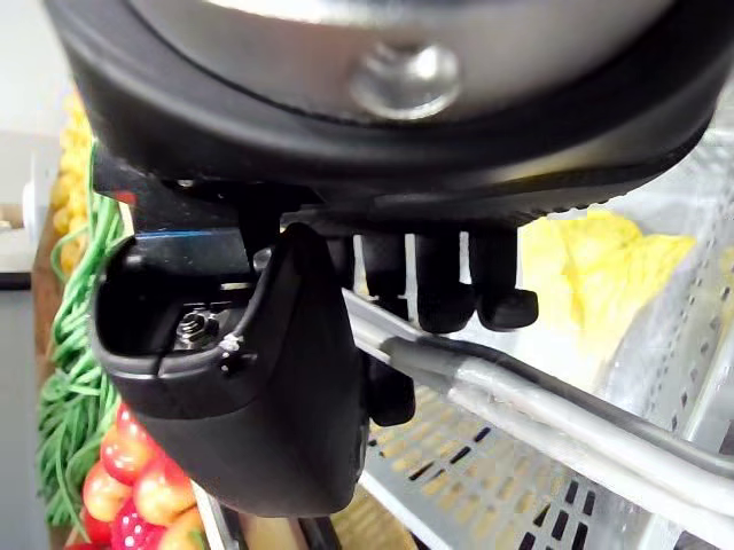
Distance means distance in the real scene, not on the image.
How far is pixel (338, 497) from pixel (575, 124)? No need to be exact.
It comes to 88 mm.

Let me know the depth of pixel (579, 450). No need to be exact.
Its depth is about 71 mm.

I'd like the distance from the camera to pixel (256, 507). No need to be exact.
74 mm from the camera.

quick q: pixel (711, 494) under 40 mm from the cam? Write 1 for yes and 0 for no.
0

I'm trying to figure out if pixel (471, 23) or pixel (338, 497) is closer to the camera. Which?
Pixel (471, 23), I think.

